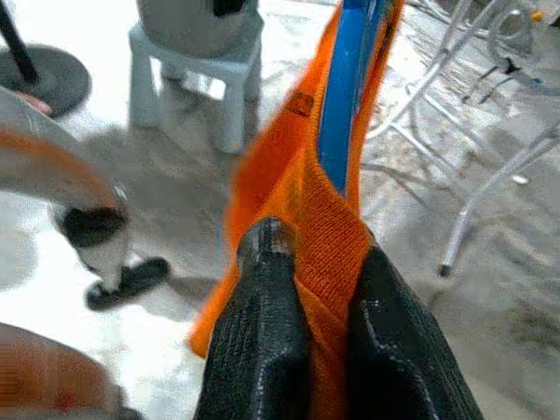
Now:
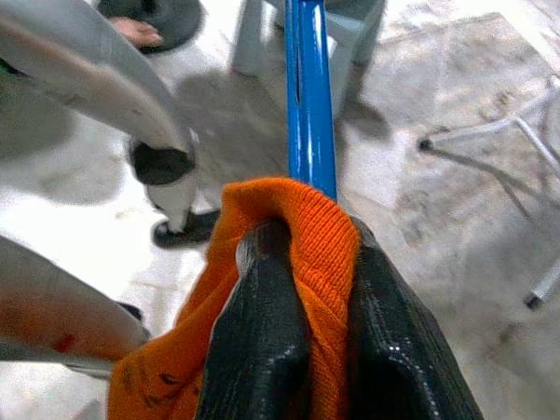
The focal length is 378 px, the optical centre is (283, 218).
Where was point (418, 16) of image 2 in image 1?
[292, 52]
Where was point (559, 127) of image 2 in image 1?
[424, 124]
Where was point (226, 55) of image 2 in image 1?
[123, 112]
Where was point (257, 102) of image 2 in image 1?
[164, 150]
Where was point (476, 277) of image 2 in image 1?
[395, 262]
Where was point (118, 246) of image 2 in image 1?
[49, 321]
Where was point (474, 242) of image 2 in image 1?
[386, 233]
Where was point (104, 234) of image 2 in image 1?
[30, 312]
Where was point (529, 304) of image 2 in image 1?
[442, 273]
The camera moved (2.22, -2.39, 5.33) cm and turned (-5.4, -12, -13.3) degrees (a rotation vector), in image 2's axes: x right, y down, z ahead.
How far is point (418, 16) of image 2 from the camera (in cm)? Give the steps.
Same point in image 1: (292, 52)
Lens distortion: small
With the camera's turn undone = (292, 52) rotated by (5.4, 12, 13.3) degrees = (421, 17)
Disparity in x = 421 - 418 = 3 px, too small to triangulate
Depth by eye ≈ 123.6 cm
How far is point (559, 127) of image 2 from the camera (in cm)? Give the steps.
Same point in image 1: (424, 124)
Lens distortion: small
With the camera's turn undone = (424, 124) rotated by (5.4, 12, 13.3) degrees = (554, 122)
Disparity in x = 554 - 559 = -5 px, too small to triangulate
Depth by eye ≈ 114.6 cm
